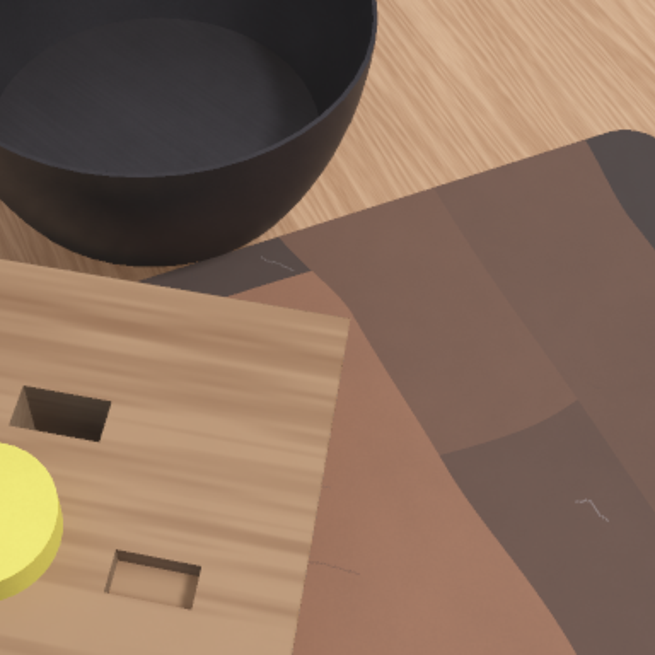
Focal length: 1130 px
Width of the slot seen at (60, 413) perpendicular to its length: 1.2 cm
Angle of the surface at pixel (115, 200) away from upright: 5 deg
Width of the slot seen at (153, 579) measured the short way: 1.1 cm
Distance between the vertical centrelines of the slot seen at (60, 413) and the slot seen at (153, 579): 5.0 cm
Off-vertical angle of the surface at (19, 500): 90 deg
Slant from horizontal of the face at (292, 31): 70 deg
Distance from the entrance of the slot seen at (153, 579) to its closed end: 0.6 cm
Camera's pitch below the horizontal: 55 deg
